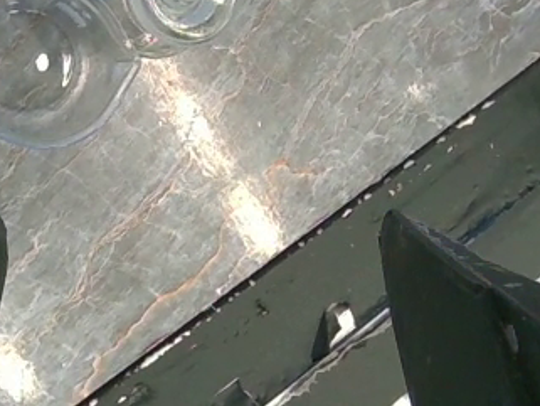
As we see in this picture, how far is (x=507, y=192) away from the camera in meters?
0.393

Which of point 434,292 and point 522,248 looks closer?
point 434,292

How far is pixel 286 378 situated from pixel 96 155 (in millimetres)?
155

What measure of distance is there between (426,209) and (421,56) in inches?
3.27

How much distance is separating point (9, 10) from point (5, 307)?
0.130m

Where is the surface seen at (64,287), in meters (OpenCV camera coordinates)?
(-0.094, 0.038, 0.297)

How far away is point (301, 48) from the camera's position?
0.322 m

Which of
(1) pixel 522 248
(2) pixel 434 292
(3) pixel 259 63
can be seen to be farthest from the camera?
(1) pixel 522 248

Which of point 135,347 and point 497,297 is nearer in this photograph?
point 497,297

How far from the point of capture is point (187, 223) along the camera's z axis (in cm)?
31.6

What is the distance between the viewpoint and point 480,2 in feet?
1.185

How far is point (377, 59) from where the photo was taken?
342mm

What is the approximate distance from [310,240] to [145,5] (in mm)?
177

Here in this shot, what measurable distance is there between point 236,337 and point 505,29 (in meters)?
0.222

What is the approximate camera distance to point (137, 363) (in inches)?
12.65

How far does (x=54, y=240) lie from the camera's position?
0.953 ft

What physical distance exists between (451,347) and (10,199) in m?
0.220

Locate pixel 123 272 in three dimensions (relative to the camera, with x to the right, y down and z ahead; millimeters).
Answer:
(-69, 32, 308)

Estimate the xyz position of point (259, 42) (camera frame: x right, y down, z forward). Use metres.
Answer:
(-0.005, -0.077, 0.313)

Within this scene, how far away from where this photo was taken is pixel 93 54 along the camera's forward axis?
0.916ft

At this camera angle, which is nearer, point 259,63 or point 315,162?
point 259,63

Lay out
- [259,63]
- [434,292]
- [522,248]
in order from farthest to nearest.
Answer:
[522,248] → [259,63] → [434,292]

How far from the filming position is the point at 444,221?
37.9cm
